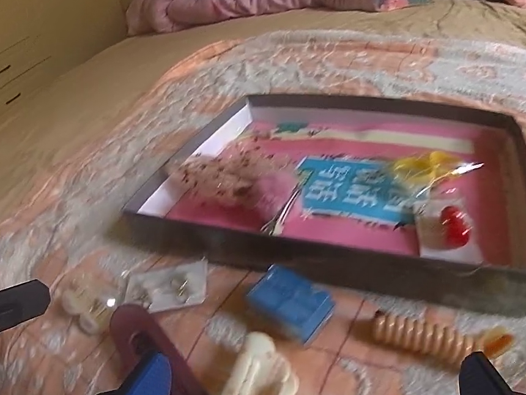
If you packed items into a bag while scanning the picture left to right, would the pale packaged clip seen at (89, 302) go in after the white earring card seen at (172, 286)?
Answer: no
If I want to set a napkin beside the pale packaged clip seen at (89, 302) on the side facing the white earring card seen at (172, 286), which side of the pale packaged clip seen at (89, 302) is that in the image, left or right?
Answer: right
